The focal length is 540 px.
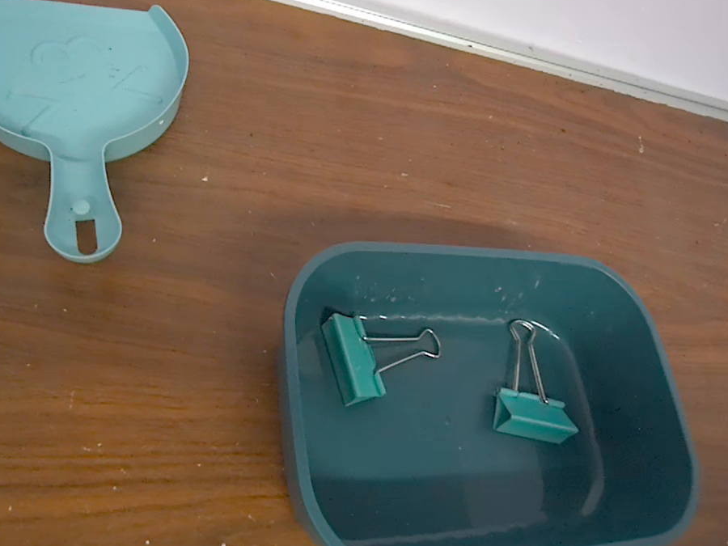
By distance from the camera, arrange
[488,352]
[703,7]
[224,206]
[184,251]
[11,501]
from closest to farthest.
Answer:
[11,501]
[184,251]
[224,206]
[488,352]
[703,7]

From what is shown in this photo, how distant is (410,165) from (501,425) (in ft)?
0.65

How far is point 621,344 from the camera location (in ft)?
1.27

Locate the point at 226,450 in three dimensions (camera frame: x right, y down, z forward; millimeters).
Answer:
(-79, 95, 297)

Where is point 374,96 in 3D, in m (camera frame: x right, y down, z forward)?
(0.005, -0.132, 0.458)

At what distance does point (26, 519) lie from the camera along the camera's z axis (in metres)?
0.24

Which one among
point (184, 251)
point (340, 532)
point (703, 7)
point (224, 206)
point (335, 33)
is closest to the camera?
point (340, 532)

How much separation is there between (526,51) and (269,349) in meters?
0.40

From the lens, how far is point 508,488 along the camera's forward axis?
0.35m

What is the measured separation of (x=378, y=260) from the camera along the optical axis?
325 mm

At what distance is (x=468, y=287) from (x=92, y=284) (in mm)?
239

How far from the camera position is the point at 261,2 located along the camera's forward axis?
0.45m

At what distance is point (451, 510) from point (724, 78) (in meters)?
0.55

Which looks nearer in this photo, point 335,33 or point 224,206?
point 224,206

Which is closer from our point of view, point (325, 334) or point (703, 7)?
point (325, 334)

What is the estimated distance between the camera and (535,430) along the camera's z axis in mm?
373

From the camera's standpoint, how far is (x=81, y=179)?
29.3 cm

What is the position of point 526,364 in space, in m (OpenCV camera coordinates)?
(0.114, 0.063, 0.403)

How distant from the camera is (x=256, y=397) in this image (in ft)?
1.04

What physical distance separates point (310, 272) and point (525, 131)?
0.30m

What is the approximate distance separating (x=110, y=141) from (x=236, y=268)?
0.10 m

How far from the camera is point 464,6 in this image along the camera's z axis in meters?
0.51

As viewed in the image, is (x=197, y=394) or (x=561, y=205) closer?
(x=197, y=394)
